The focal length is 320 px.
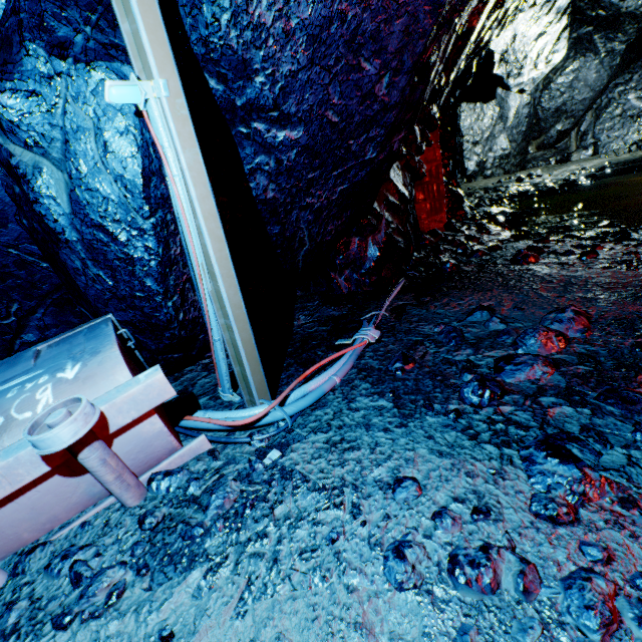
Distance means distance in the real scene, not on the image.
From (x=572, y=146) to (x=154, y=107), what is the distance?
55.9 feet

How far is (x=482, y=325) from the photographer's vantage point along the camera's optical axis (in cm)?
273

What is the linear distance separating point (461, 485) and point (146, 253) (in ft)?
7.83

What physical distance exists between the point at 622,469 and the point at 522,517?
49 centimetres

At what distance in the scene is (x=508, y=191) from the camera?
9891 mm

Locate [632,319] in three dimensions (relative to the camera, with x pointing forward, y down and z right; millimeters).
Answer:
(2291, -11, 2223)

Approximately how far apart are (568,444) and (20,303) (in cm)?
382

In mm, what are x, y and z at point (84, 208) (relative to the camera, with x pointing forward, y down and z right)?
(2057, -723, -1514)

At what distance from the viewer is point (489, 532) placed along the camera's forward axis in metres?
1.22

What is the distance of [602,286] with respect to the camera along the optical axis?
2832 millimetres

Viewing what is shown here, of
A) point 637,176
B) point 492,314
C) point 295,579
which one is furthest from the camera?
point 637,176

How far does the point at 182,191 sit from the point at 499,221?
6.16 metres

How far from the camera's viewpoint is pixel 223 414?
87.0 inches

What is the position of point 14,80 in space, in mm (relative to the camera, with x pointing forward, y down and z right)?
(1716, -1284, -1638)

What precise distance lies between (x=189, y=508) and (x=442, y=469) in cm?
130

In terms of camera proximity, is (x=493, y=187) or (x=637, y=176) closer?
(x=637, y=176)

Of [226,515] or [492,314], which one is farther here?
[492,314]

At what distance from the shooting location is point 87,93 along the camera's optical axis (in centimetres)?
180

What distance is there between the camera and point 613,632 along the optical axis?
36.1 inches

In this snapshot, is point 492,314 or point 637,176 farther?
point 637,176

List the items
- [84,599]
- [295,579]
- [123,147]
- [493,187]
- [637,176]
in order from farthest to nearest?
1. [493,187]
2. [637,176]
3. [123,147]
4. [84,599]
5. [295,579]

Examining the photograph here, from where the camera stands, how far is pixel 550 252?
3969 millimetres

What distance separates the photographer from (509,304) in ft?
9.73
